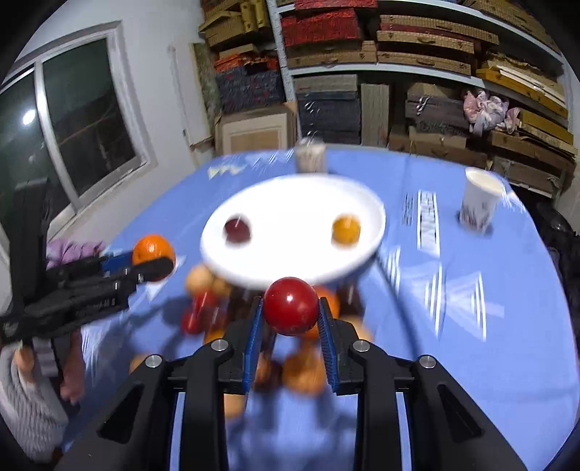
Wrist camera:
<question>Would you mind estimating how wide the small red tomato seen at [290, 306] is?
a) 1.6 cm
b) 3.0 cm
c) 5.7 cm
d) 10.8 cm</question>
<answer>b)</answer>
